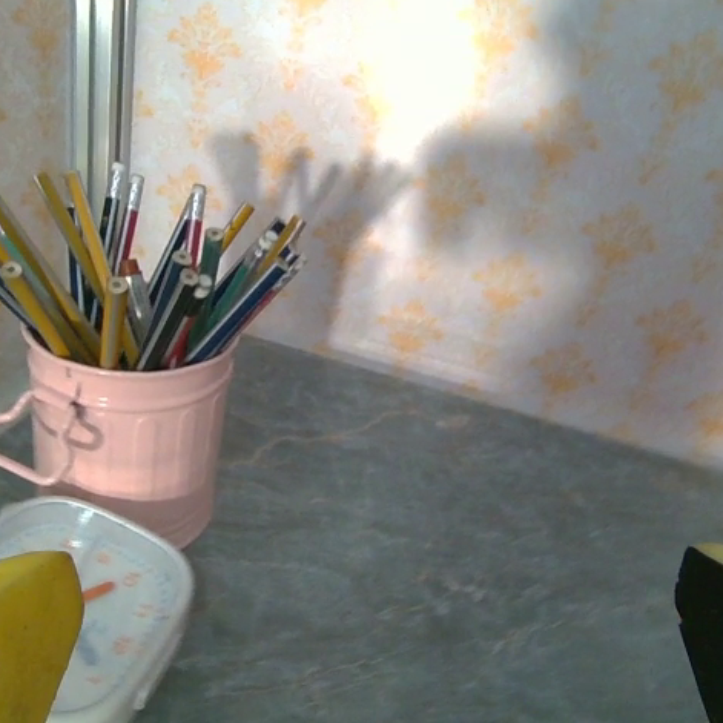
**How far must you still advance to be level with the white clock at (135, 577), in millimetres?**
118mm in the pointing direction.

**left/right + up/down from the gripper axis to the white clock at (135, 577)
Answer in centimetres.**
It's 10.2cm left and 12.4cm down.

